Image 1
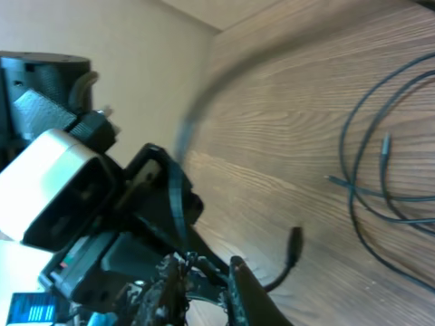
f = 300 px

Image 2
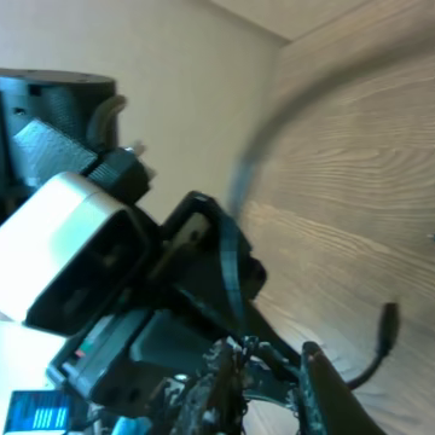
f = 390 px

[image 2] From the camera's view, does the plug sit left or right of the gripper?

right

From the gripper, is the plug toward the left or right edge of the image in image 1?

right

